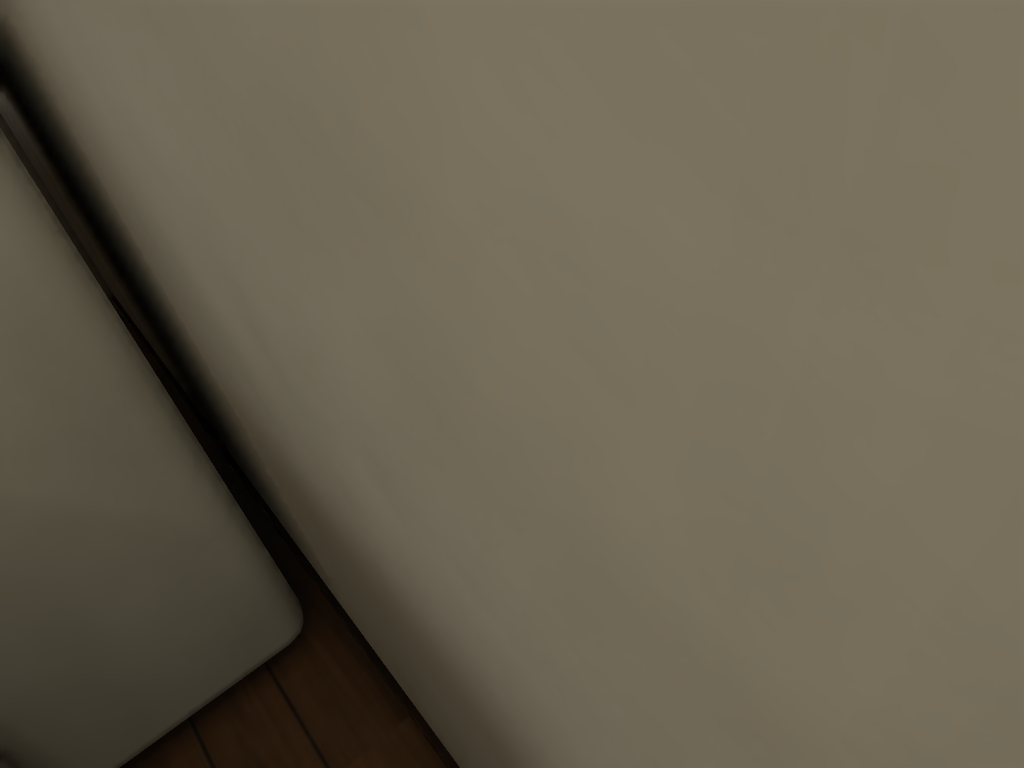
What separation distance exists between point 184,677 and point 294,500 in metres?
0.48

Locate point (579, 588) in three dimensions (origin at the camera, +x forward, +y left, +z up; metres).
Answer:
(0.241, -0.021, -0.064)

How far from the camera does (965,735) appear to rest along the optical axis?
4.89 inches

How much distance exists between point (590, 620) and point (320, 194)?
6.30 inches

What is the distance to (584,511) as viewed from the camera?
204 mm

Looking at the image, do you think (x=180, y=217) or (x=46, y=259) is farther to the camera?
(x=46, y=259)

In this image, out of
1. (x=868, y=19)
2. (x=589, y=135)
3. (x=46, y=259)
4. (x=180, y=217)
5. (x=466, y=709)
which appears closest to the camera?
(x=868, y=19)

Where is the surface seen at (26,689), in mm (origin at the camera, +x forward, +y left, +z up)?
(1020, 642, -404)

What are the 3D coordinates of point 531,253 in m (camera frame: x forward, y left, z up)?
(0.154, -0.004, 0.026)

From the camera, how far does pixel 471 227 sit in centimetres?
16.9

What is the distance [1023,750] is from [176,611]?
1182 millimetres

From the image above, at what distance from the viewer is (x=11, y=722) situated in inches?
40.58

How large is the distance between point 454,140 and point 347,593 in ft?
3.17

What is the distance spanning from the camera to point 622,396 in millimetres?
155

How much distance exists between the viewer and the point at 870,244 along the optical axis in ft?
0.29

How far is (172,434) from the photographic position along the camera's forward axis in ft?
3.23

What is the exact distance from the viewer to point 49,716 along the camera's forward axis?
3.496 ft

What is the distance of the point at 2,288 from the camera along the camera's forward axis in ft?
2.53

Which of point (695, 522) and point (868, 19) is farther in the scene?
point (695, 522)

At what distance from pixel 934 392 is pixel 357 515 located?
500 mm

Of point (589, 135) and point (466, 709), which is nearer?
point (589, 135)

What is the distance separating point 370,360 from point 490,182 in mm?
157

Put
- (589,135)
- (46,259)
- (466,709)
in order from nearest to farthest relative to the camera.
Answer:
(589,135), (466,709), (46,259)
